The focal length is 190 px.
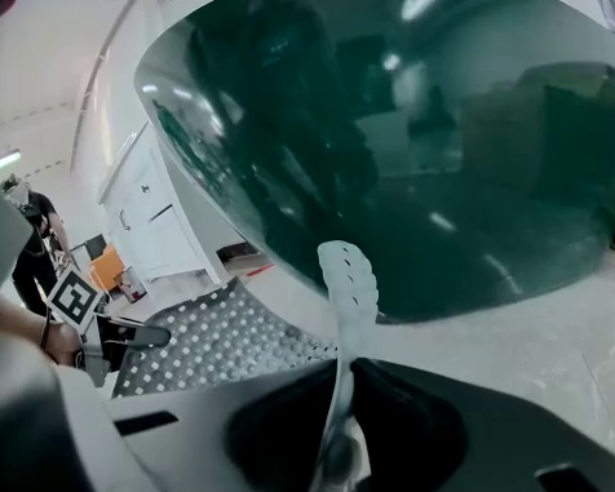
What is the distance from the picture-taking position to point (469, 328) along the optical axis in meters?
0.274

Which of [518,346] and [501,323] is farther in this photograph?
[501,323]

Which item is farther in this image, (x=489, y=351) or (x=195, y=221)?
(x=195, y=221)

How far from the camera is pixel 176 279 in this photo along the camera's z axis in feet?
4.643

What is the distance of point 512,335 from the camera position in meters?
0.210

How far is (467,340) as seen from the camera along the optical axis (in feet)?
0.837

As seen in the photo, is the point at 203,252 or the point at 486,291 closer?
the point at 486,291

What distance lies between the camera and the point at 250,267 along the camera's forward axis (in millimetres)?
1088

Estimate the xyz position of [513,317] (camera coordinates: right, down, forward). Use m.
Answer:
(0.399, 0.137, 0.236)

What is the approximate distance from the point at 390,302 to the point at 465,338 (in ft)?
0.533

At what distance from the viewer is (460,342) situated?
257 millimetres

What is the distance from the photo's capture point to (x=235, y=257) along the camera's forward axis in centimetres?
141.3

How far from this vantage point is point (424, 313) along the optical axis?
32.9cm

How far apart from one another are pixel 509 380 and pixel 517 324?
12.9 centimetres

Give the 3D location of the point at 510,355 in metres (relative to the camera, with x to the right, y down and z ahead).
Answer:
(0.328, 0.182, 0.183)

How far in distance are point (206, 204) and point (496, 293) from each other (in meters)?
0.985

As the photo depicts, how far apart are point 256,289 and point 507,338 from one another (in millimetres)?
804

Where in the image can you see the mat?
[213,335]
